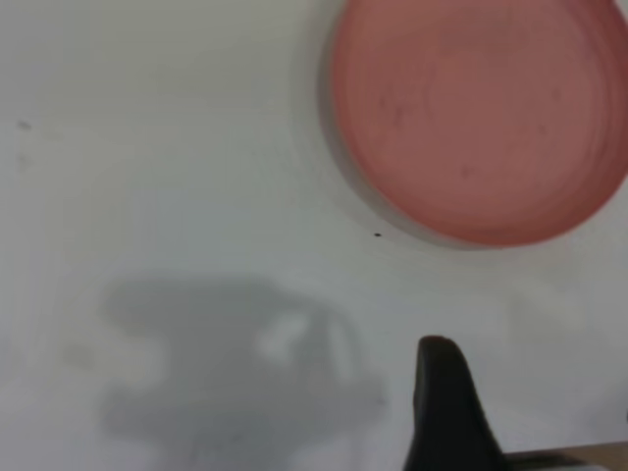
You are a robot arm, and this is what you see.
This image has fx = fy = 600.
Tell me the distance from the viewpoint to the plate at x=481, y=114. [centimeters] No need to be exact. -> 38 cm
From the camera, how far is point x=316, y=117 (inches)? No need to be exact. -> 14 in
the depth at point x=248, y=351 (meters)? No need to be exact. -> 0.35 m
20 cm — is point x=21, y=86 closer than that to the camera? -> No
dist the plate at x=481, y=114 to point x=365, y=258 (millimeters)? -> 118 mm
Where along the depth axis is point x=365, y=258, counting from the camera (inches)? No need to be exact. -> 14 in
